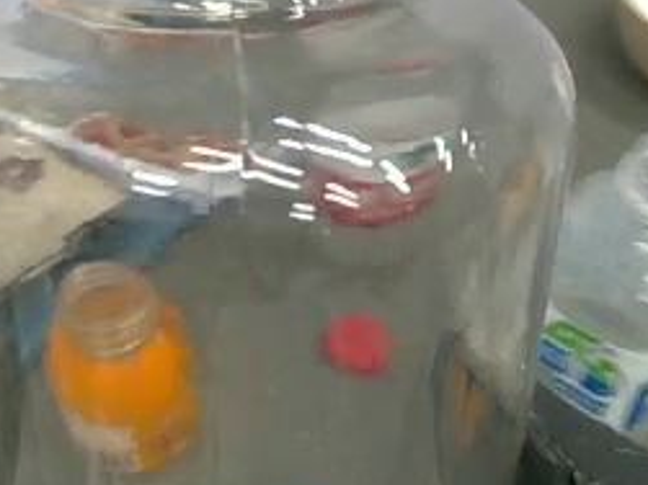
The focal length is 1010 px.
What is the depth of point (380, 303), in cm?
7.9
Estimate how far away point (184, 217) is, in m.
0.074
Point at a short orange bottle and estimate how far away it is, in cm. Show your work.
Location: (117, 346)
Opposite edges: (46, 377), (190, 356)
Size in pixels = √((190 − 46)² + (377 − 356)²) = 146 px
True size ≈ 1.2 cm
Depth = focal length × true size / size in pixels = 1010 × 1.2 / 146 = 8.3 cm
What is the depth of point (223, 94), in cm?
7.5
